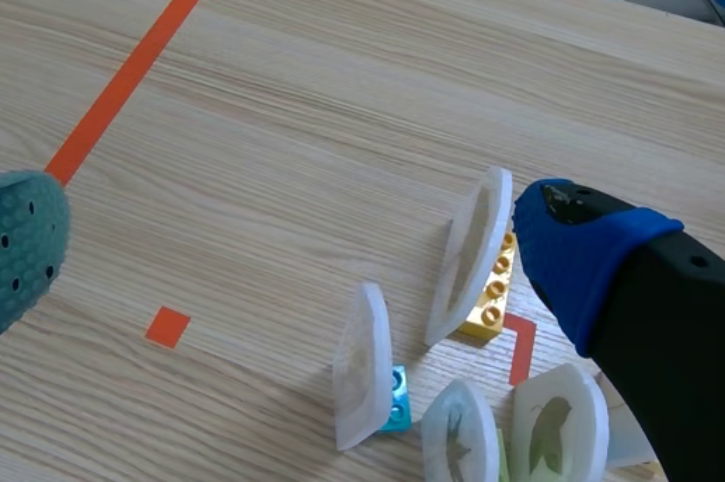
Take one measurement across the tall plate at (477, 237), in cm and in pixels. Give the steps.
Actual span ≈ 10.1 cm
Edge pixels: (436, 343), (499, 168)
Span in pixels = √((499 - 436)² + (343 - 168)²) = 186 px
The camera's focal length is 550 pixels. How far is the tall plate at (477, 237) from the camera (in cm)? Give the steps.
Distance from the camera = focal length · actual span / span in pixels = 550 · 10.1 / 186 = 29.9 cm
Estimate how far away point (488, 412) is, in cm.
22.4
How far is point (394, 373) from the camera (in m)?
0.305
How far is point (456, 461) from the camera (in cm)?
24.1
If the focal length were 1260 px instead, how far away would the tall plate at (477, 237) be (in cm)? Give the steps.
Distance from the camera = focal length · actual span / span in pixels = 1260 · 10.1 / 186 = 68.4 cm
